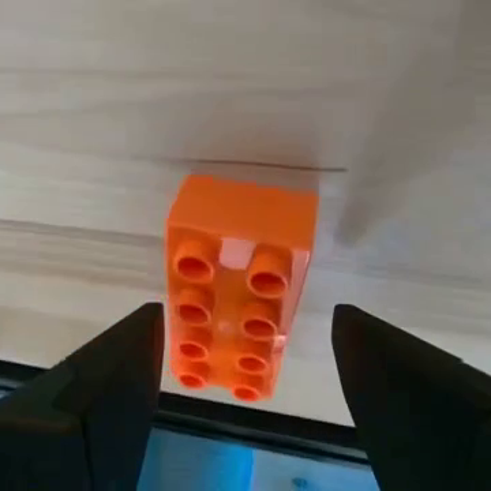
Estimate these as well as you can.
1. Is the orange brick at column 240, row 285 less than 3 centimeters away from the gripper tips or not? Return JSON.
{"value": true}
